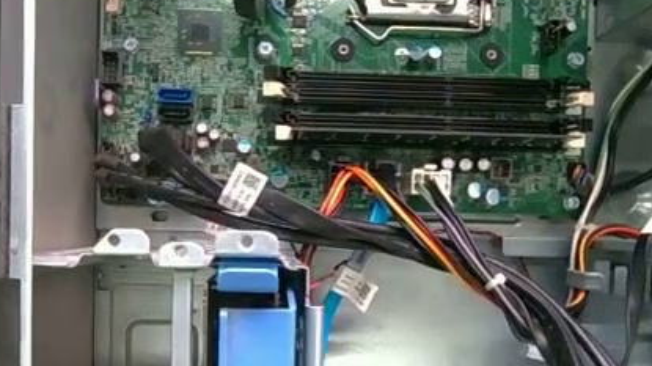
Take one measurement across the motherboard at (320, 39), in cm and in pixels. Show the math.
Real size ≈ 24.4 cm
Endpoints: (101, 37), (587, 42)
Size in pixels = √((587 - 101)² + (42 - 37)²) = 486 px
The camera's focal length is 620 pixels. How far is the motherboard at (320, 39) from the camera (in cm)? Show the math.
Depth = focal length × real size / size in pixels = 620 × 24.4 / 486 = 31.1 cm
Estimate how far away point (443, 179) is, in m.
0.288
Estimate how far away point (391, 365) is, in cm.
33.3
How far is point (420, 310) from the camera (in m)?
0.333
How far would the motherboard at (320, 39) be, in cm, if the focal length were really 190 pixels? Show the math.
Depth = focal length × real size / size in pixels = 190 × 24.4 / 486 = 9.5 cm
